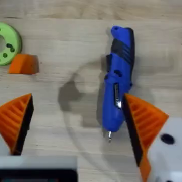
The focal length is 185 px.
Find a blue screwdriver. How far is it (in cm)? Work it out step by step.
Pixel: (117, 81)
Endpoints: (113, 132), (123, 28)
Apparent span = √((123 − 113)² + (132 − 28)²) = 104 px
Actual span ≈ 19.7 cm
Depth = focal length × actual span / apparent span = 185 × 19.7 / 104 = 35.0 cm
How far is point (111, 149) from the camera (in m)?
0.397
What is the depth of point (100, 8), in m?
0.379
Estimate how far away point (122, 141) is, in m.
0.394
